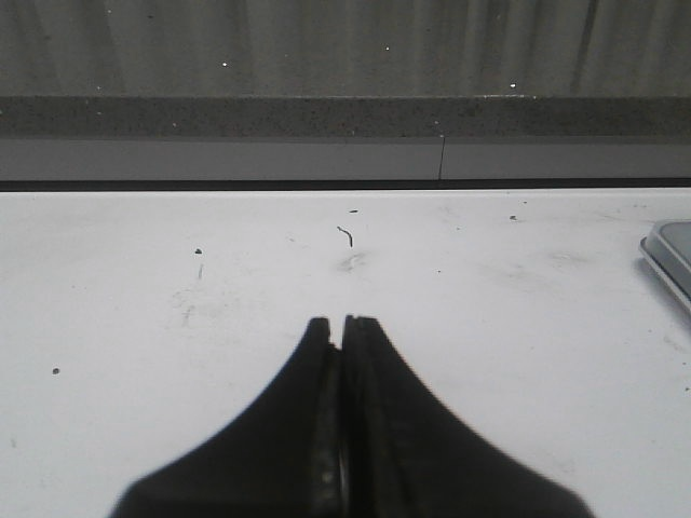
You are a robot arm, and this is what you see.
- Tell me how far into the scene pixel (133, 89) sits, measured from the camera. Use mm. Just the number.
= 500
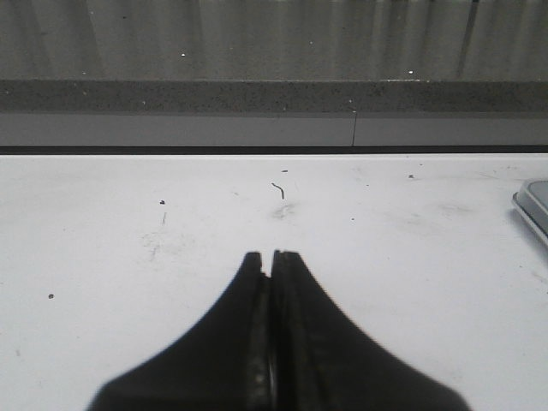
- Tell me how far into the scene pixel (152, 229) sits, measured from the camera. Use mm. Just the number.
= 398
